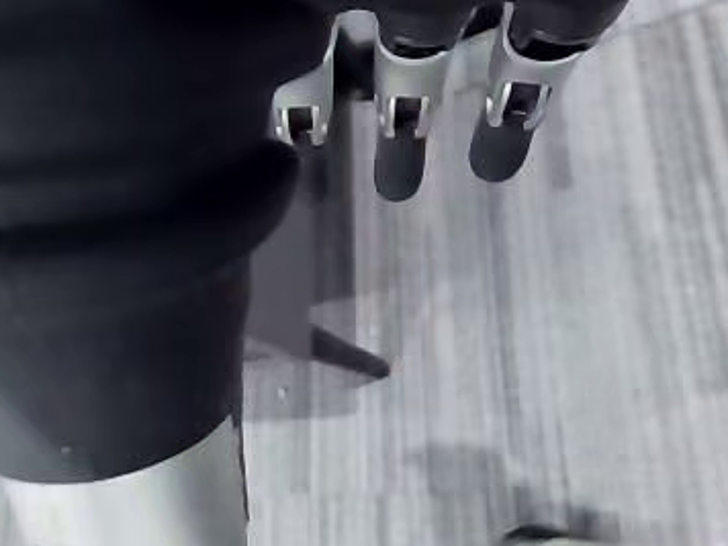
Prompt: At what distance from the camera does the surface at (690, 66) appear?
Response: about 71 centimetres

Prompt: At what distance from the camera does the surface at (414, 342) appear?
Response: about 72 centimetres

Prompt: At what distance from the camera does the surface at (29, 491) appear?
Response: about 6 centimetres

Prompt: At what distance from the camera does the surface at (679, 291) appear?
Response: about 63 centimetres

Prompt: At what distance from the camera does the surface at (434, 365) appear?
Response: about 70 centimetres

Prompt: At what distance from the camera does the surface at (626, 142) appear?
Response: about 70 centimetres

